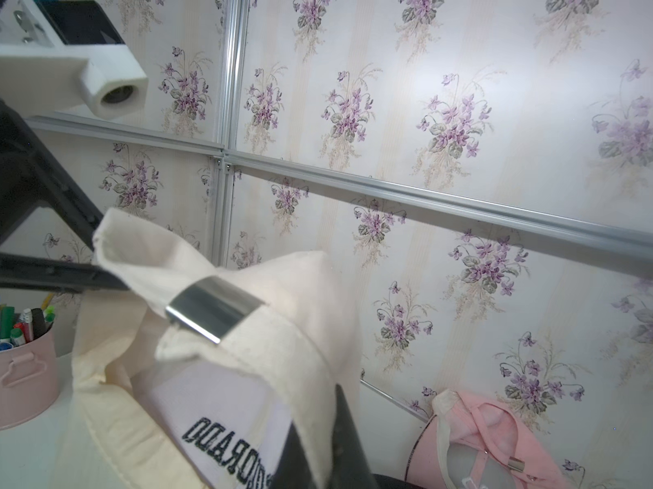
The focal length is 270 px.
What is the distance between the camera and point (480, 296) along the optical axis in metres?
0.51

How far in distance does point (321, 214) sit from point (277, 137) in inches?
8.48

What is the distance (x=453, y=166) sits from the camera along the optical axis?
1.651 feet

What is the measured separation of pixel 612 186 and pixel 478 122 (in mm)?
203

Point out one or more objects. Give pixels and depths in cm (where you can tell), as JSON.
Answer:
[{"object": "raised strap", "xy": [284, 338]}, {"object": "buckle", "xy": [214, 313], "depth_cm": 8.2}]

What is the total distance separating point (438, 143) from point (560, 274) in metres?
0.28

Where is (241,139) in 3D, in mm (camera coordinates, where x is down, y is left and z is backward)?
(-261, 228, -725)

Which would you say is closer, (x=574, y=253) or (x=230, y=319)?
(x=230, y=319)

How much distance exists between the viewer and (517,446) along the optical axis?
0.46m

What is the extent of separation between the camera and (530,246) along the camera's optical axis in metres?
0.46

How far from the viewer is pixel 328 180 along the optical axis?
0.56 meters

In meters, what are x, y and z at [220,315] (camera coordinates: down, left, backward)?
(0.020, 0.032, -0.081)

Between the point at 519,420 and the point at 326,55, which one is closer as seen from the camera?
the point at 519,420

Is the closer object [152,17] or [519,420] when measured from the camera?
[519,420]

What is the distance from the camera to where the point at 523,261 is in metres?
0.47

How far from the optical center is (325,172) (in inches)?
22.33

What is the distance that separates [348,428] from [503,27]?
591 mm

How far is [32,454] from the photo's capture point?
341 millimetres
